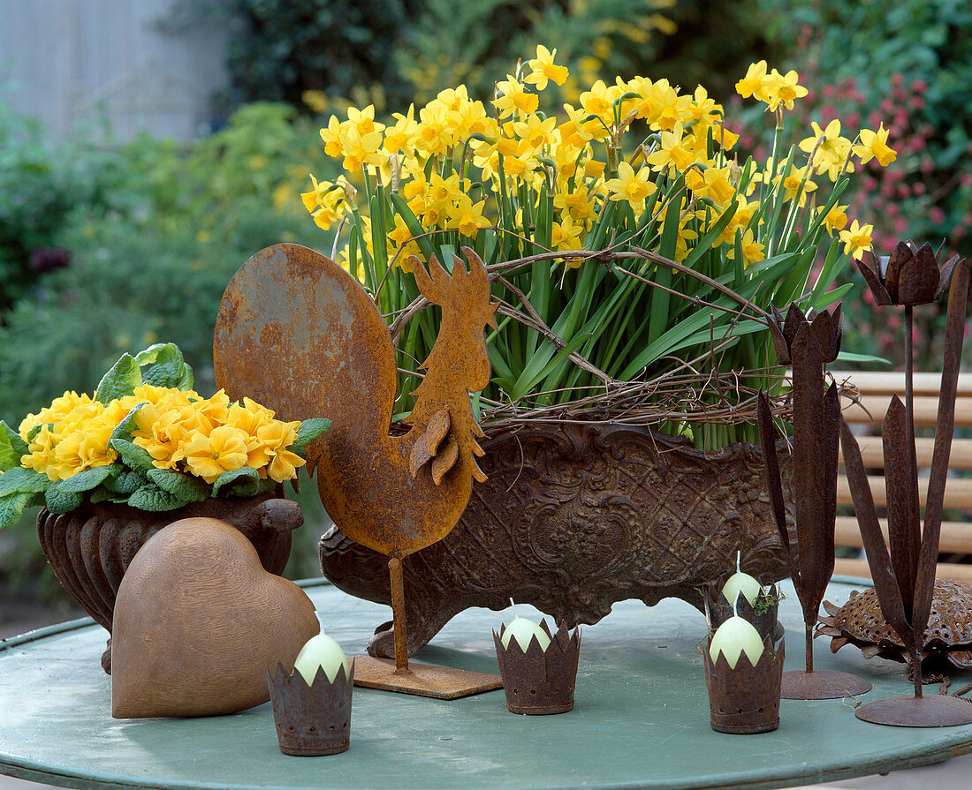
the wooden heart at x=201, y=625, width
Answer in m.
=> Approximately 0.169m.
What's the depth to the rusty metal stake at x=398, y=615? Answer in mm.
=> Approximately 1416mm.
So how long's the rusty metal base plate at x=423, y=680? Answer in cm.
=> Approximately 12.6cm.
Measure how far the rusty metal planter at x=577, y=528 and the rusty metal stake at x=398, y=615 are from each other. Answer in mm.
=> Approximately 172mm.
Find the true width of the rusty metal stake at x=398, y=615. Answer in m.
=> Approximately 0.011m.
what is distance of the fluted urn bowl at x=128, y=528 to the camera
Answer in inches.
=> Approximately 54.6in.
